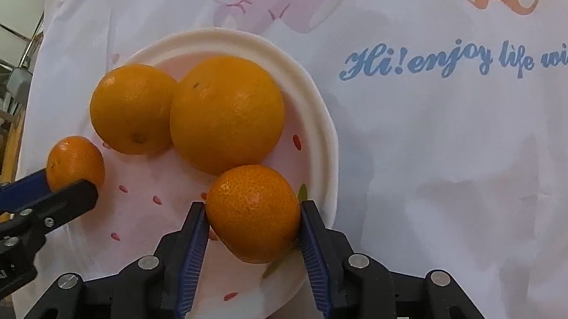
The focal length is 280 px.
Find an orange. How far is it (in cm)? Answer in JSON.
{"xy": [252, 206], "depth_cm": 10.4}
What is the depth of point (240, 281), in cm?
13.7
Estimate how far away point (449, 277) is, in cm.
6.0
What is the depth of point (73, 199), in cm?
13.0
